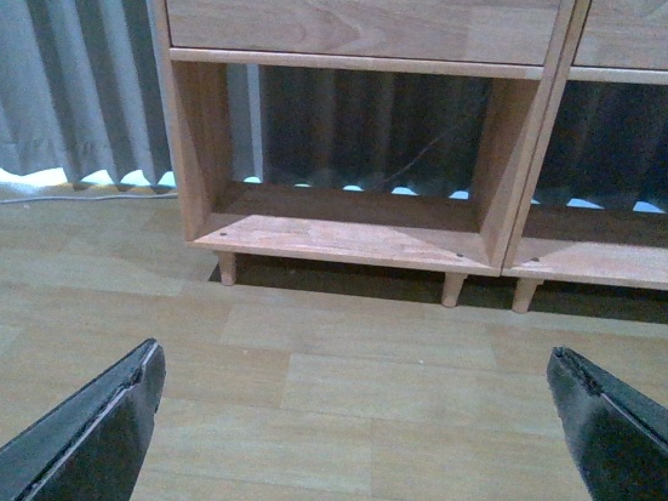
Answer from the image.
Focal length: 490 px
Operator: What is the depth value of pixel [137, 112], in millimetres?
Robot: 1127 millimetres.
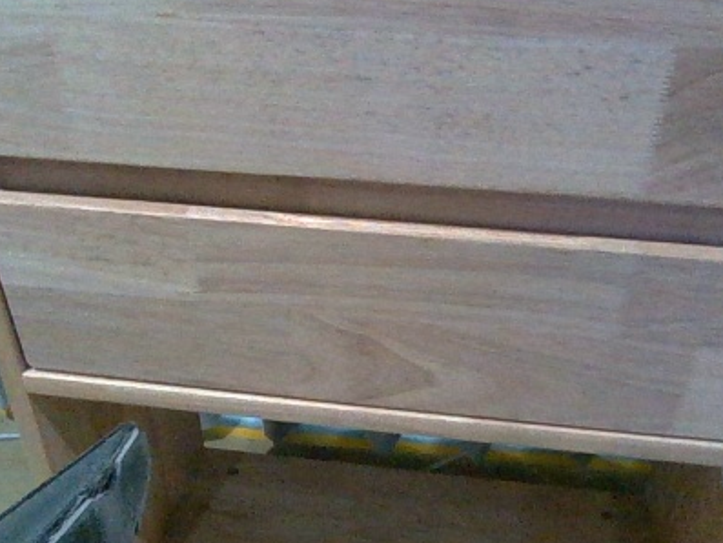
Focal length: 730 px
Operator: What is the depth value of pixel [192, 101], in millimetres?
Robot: 380 millimetres.
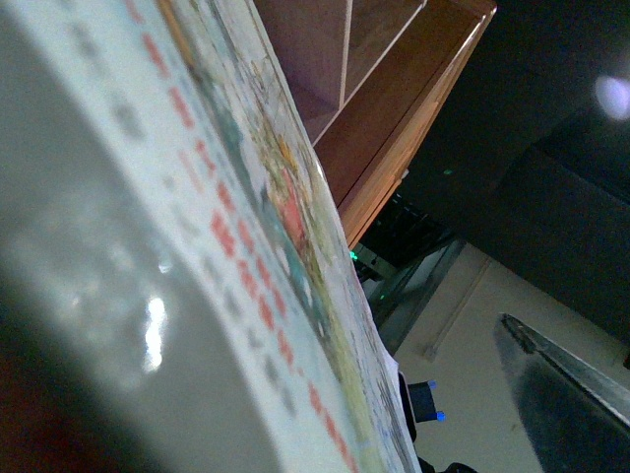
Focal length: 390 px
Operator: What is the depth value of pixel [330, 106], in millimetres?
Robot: 854 millimetres.
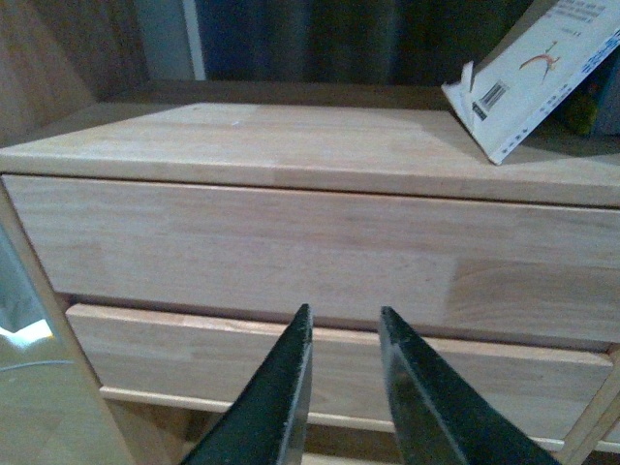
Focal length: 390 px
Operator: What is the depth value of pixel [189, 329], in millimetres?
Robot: 387 millimetres.
